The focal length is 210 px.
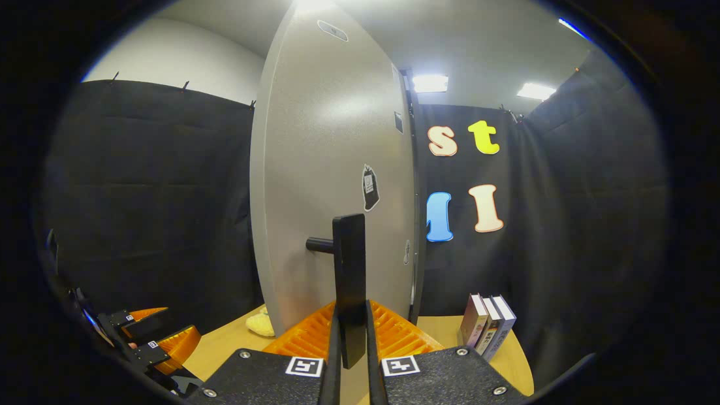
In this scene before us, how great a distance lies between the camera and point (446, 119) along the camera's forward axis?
0.37m

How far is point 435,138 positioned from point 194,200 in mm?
551

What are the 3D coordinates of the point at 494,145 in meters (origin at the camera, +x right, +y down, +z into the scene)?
(0.271, -0.132, 0.343)

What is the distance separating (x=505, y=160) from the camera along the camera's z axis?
333mm

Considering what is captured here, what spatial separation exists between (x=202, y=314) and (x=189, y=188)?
34.0cm

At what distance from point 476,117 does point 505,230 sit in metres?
0.27

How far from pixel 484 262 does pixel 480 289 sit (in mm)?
57

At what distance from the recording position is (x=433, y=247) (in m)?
0.34

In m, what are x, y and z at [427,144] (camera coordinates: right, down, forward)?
(0.130, -0.126, 0.373)

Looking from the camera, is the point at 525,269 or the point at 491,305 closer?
the point at 491,305

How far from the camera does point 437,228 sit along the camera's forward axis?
0.34m

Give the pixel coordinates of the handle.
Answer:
(349, 281)

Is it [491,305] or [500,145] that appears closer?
[491,305]

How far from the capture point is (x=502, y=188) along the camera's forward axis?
328 mm

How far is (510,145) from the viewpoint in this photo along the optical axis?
33.4cm

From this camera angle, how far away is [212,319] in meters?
0.33

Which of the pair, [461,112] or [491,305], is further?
[461,112]

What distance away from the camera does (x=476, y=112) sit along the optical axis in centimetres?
36.3
